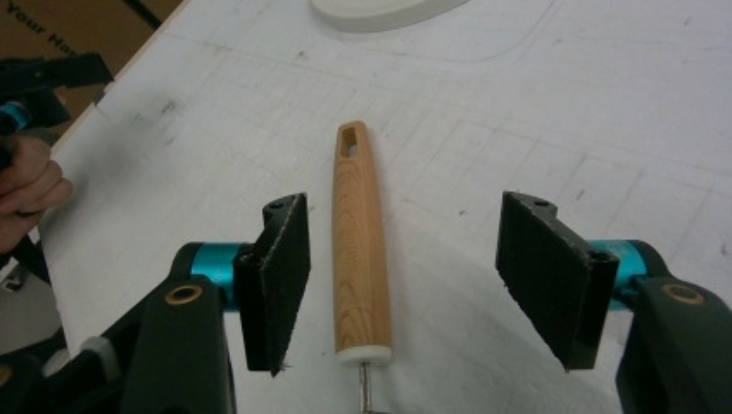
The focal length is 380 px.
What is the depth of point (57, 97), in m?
0.243
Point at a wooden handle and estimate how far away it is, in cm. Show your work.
Location: (359, 254)
Endpoints: (334, 242), (384, 240)
Apparent span = sqrt((384 - 334)^2 + (242 - 240)^2) = 50 px
Actual span ≈ 2.1 cm
Distance from the camera = focal length * actual span / apparent span = 380 * 2.1 / 50 = 16.0 cm
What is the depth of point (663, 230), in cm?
12.1
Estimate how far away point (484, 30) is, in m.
0.203
